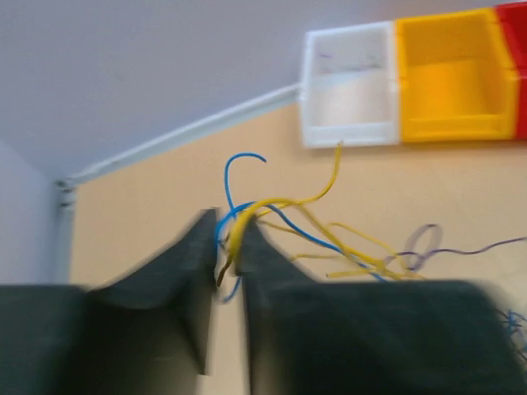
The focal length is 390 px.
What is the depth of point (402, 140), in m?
0.471
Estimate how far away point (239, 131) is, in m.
0.606
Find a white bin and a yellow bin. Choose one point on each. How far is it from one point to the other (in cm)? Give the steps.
White bin: pixel (348, 96), depth ~ 57.7 cm
Yellow bin: pixel (459, 81), depth ~ 53.3 cm
Gap in the image plane ~ 14.5 cm
Depth gap = 57.7 - 53.3 = 4.4 cm
Total distance = sqrt(gap in the image plane**2 + depth gap**2) = sqrt(14.5**2 + 4.4**2) = 15.2 cm
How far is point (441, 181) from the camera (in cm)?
45.9
